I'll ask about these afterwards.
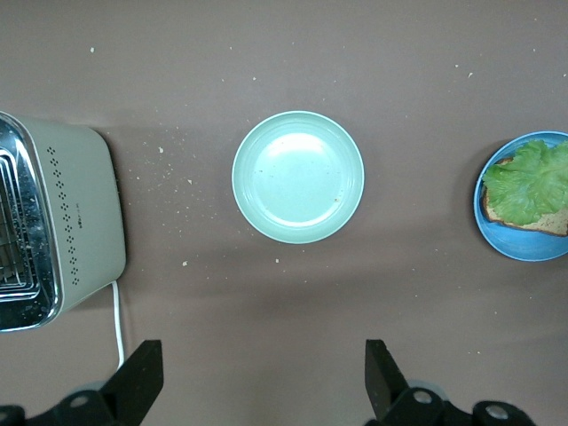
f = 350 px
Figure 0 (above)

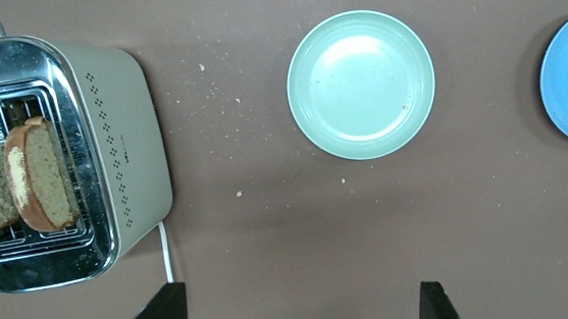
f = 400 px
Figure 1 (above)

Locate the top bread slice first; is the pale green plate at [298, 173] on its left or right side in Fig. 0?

left

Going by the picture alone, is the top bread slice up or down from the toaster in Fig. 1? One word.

down

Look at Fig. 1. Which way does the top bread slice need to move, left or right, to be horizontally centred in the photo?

right

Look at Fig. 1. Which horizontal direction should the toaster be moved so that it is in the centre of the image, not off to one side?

right

